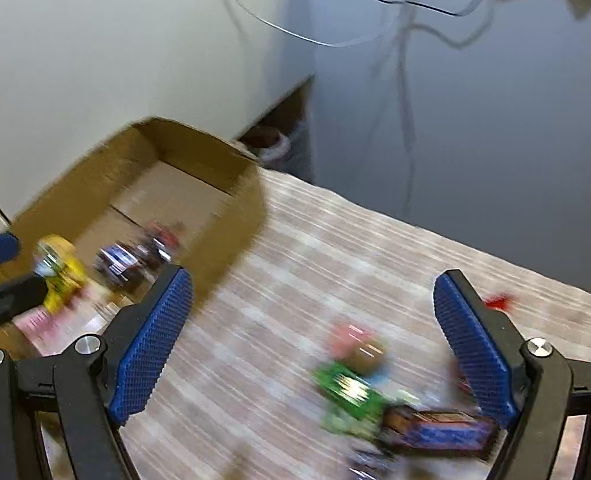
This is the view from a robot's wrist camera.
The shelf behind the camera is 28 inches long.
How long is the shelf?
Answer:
28 inches
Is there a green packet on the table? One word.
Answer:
Yes
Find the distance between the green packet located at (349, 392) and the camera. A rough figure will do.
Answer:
22cm
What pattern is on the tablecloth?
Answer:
A pale checked pattern
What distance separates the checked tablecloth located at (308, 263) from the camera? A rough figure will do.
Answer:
29cm
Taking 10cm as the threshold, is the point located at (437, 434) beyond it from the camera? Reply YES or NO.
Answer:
YES
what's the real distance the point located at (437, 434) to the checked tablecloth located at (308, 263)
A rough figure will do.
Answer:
17cm
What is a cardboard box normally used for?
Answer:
It is used for storing or carrying things.
